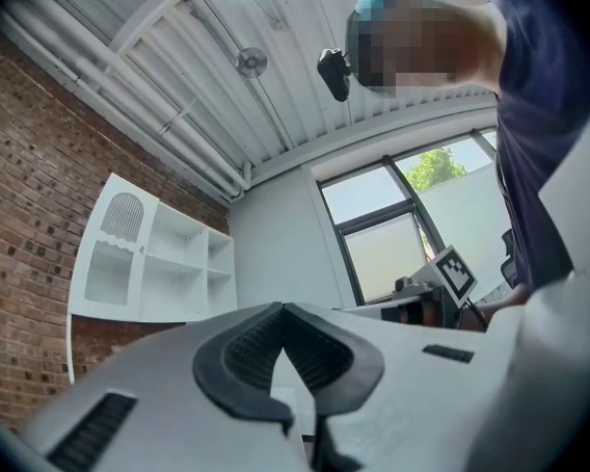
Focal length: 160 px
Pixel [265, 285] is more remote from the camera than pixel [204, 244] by 0.40 metres.
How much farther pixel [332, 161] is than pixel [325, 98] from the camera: 0.43 metres.
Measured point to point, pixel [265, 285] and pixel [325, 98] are 1.90 metres apart.
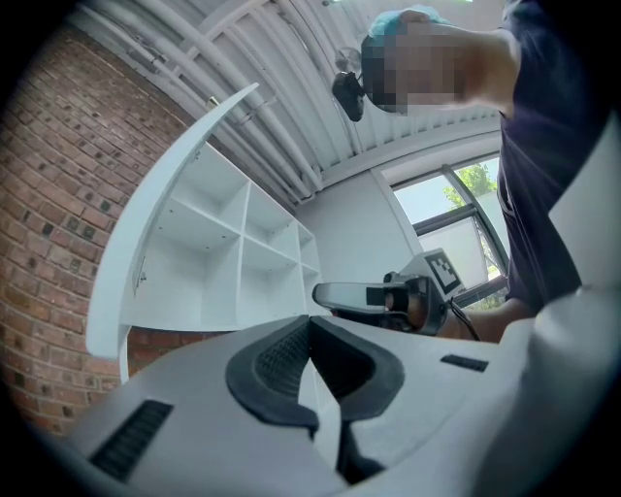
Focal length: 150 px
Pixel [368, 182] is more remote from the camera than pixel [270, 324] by 1.45 metres.
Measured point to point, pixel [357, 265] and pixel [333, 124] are 1.44 metres apart.
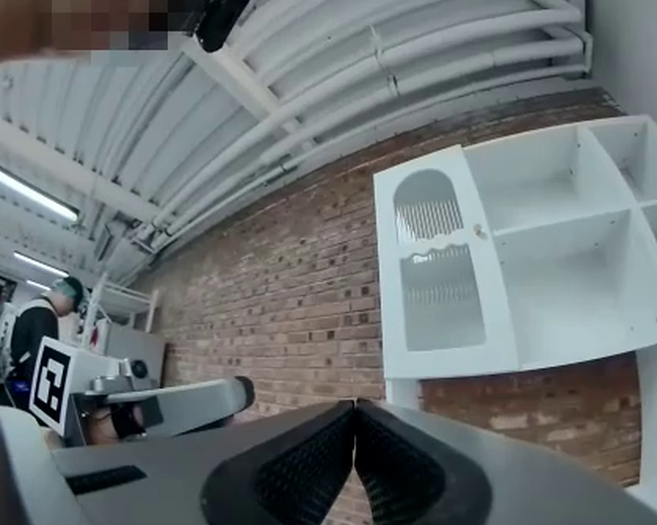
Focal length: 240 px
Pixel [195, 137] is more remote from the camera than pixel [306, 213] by 0.27 metres.
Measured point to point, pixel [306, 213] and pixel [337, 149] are 0.45 metres apart.
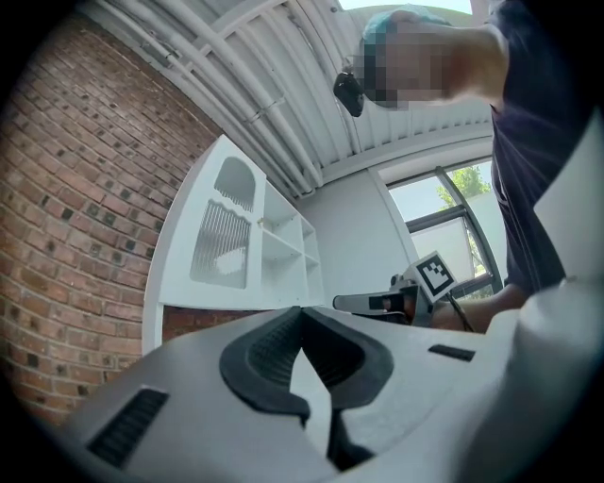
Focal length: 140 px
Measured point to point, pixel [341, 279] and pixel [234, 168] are 1.22 metres apart.
